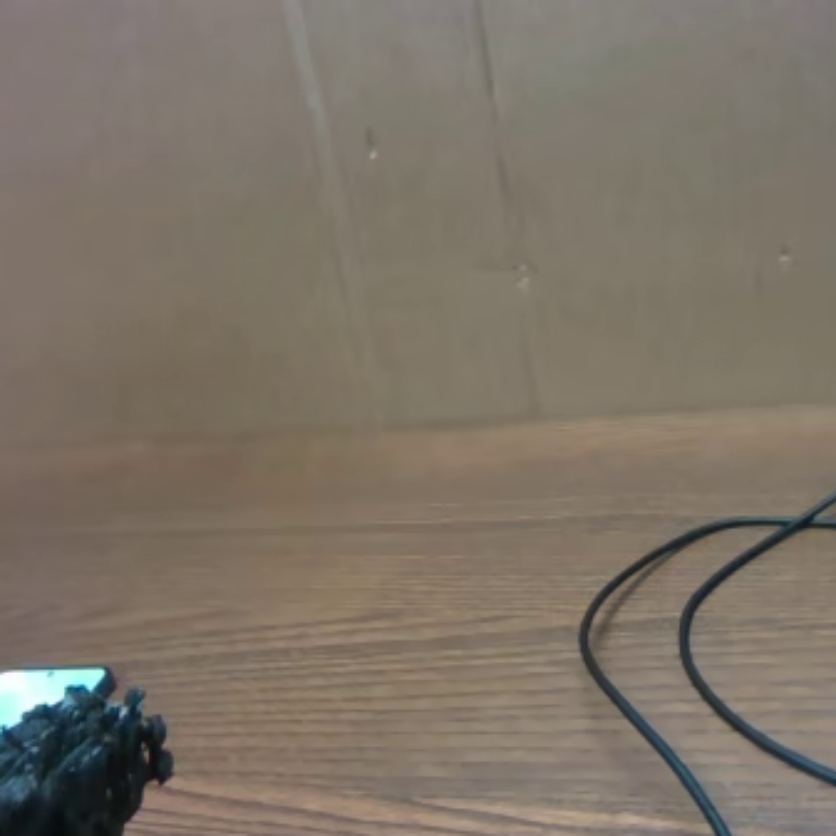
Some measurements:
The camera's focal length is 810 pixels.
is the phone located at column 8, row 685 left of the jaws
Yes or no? Yes
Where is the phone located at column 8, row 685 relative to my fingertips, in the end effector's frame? Left by 28.2 cm; down by 22.4 cm; forward by 26.0 cm
